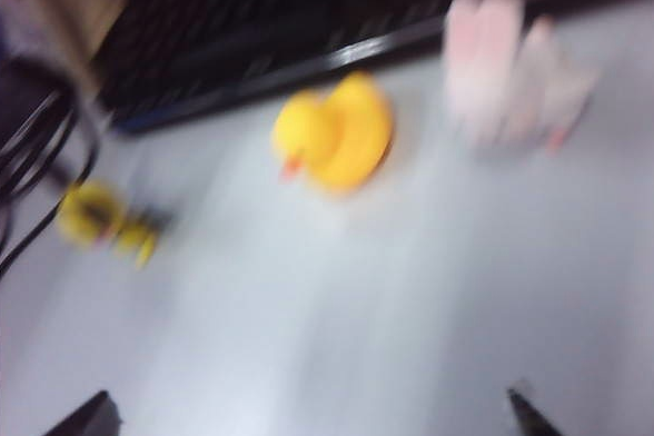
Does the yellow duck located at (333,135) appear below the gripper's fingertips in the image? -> No.
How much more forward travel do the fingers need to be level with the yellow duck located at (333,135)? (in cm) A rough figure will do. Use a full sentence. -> Only counting the approach direction, the yellow duck located at (333,135) is forward of the fingertip plane by 13 cm.
